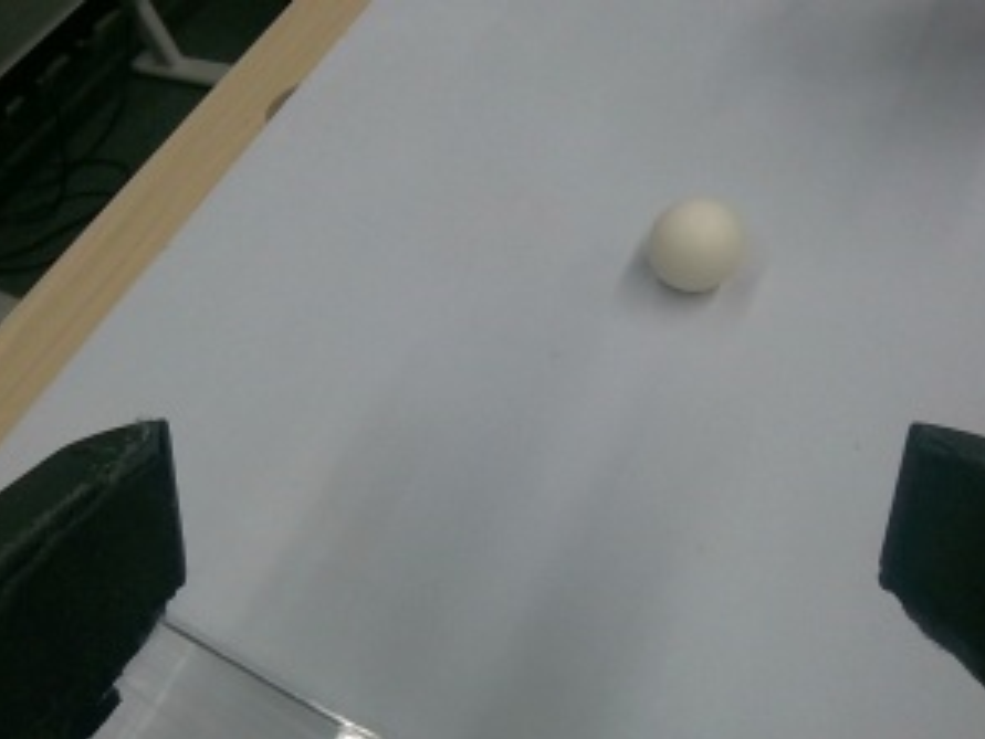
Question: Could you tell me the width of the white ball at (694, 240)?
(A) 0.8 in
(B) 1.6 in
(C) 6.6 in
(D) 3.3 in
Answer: (B) 1.6 in

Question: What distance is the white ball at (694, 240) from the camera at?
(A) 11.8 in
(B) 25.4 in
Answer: (A) 11.8 in

